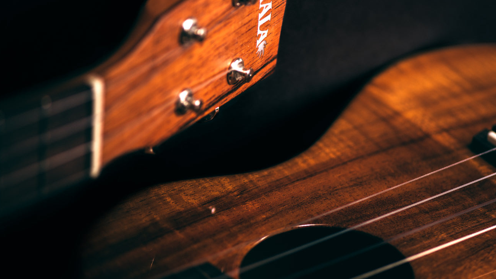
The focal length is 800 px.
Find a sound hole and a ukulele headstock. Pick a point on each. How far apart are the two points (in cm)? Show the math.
Sound hole: pixel (322, 256), depth ≈ 33.5 cm
Ukulele headstock: pixel (196, 44), depth ≈ 29.8 cm
Difference in the image plane ≈ 10.0 cm
Depth difference = 33.5 − 29.8 = 3.7 cm
Total distance = √(difference in the image plane² + depth difference²) = √(10.0² + 3.7²) = 10.7 cm
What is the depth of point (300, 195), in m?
0.352
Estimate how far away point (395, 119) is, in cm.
41.2
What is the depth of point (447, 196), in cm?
36.1
